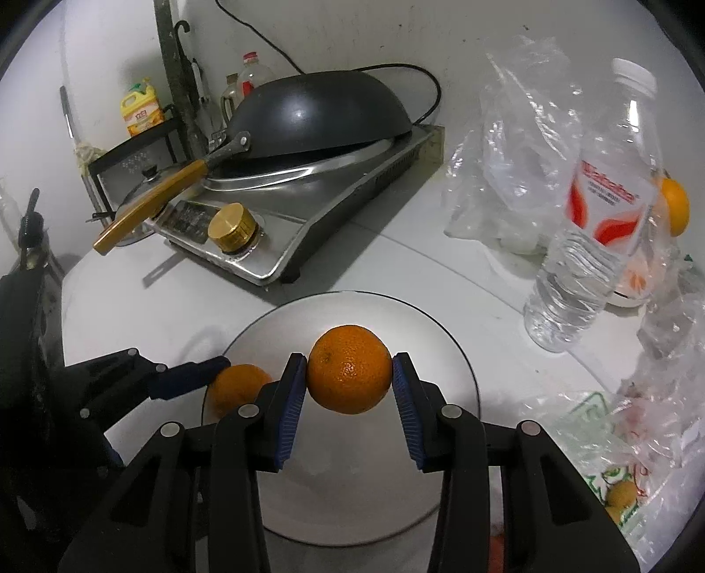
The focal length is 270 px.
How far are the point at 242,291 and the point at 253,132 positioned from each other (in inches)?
7.84

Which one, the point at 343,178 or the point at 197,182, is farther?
the point at 197,182

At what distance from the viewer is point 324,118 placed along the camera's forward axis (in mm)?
278

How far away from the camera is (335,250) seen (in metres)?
0.302

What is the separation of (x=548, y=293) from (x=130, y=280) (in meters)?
0.521

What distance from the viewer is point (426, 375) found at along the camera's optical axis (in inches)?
6.70

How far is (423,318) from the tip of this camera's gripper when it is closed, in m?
0.077

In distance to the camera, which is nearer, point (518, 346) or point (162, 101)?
point (518, 346)

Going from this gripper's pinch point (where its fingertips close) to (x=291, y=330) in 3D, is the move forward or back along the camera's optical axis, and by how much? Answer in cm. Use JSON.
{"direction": "forward", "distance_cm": 7.5}

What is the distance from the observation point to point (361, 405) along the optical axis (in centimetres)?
10.5

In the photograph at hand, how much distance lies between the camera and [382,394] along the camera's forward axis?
10.9cm

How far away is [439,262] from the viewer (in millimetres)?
269

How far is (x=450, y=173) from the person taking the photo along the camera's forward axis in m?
0.245

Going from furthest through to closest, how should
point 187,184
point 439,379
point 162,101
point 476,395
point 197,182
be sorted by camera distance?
point 162,101 → point 197,182 → point 187,184 → point 439,379 → point 476,395

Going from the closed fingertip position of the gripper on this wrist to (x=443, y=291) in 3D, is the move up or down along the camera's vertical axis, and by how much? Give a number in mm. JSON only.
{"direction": "up", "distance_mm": 33}

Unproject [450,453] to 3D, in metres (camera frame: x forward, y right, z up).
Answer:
(0.062, 0.029, -0.046)

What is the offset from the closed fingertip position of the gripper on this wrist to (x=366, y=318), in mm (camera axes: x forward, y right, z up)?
(74, 12, 14)

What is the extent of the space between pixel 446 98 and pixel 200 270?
48.8 cm

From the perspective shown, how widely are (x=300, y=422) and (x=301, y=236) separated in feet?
0.440

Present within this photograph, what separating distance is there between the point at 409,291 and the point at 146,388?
224 millimetres

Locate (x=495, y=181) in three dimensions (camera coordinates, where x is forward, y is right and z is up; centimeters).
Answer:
(19.8, 12.7, 9.2)

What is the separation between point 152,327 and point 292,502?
0.245 m

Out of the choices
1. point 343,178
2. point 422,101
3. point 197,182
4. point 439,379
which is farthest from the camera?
point 422,101

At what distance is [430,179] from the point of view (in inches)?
16.29

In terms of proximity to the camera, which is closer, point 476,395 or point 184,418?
point 476,395

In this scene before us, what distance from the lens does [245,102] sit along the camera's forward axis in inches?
11.92

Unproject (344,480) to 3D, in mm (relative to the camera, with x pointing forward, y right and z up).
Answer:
(135, -2, -116)
